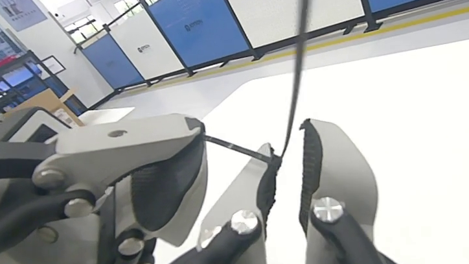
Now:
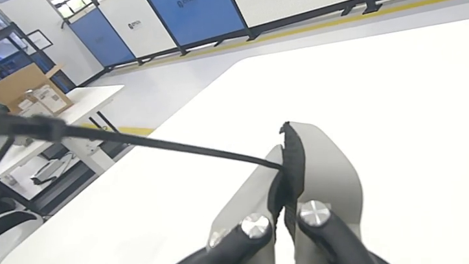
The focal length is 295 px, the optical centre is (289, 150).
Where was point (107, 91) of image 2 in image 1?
[118, 113]
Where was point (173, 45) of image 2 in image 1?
[181, 66]
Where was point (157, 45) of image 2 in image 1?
[165, 67]
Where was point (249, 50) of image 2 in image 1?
[254, 70]
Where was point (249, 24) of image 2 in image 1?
[253, 45]
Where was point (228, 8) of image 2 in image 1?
[234, 31]
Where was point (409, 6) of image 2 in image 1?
[410, 24]
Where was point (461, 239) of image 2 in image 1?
[462, 248]
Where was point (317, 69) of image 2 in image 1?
[321, 88]
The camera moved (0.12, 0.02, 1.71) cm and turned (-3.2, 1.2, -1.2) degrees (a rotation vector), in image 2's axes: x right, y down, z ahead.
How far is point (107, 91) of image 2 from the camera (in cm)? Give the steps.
In image 1: (118, 113)
Lens distortion: too large to triangulate
Estimated depth ≈ 134.0 cm
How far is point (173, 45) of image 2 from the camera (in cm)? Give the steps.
In image 1: (181, 66)
Lens distortion: small
With the camera's turn undone = (181, 66) rotated by (3.2, -1.2, 1.2) degrees = (174, 45)
Parallax in x = 174 - 173 = 1 px, too small to triangulate
Estimated depth ≈ 360.5 cm
